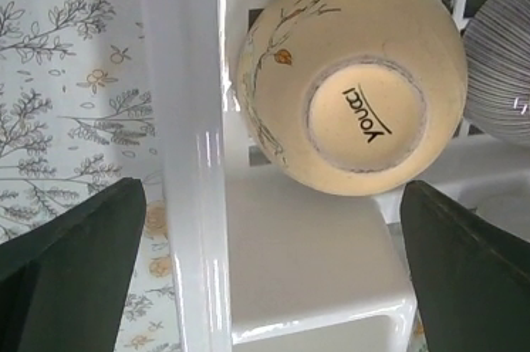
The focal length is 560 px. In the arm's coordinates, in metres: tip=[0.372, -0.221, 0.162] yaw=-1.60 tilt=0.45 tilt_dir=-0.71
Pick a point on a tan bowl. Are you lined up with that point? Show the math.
Tan bowl: pixel (353, 68)
Spot straight below the gripper: (188, 9)
Error right in the image ≈ 0.050 m
Error up in the image ≈ 0.001 m
Image right, in the arm's axes = (cos(yaw), sin(yaw)) = (cos(-1.60), sin(-1.60)) = (-0.029, -1.000)
Image up, in the arm's axes = (-sin(yaw), cos(yaw)) = (1.000, -0.029)
Move = error right × image right + error up × image up = 0.050 × (-0.029, -1.000) + 0.001 × (1.000, -0.029) = (0.000, -0.050) m
New position = tip + move = (0.372, -0.221) + (0.000, -0.050) = (0.372, -0.271) m
Distance to move = √(0.000² + (-0.050)²) = 0.050 m
Lined up (within 0.02 m)? 0.050 ≥ 0.02, so no
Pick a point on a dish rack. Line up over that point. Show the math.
Dish rack: pixel (296, 295)
Spot straight below the gripper: (188, 9)
Error right in the image ≈ 0.027 m
Error up in the image ≈ -0.110 m
Image right, in the arm's axes = (cos(yaw), sin(yaw)) = (cos(-1.60), sin(-1.60)) = (-0.029, -1.000)
Image up, in the arm's axes = (-sin(yaw), cos(yaw)) = (1.000, -0.029)
Move = error right × image right + error up × image up = 0.027 × (-0.029, -1.000) + (-0.110) × (1.000, -0.029) = (-0.111, -0.024) m
New position = tip + move = (0.372, -0.221) + (-0.111, -0.024) = (0.261, -0.245) m
Distance to move = √((-0.111)² + (-0.024)²) = 0.114 m
Already lined up (within 0.02 m)? 0.114 ≥ 0.02, so no
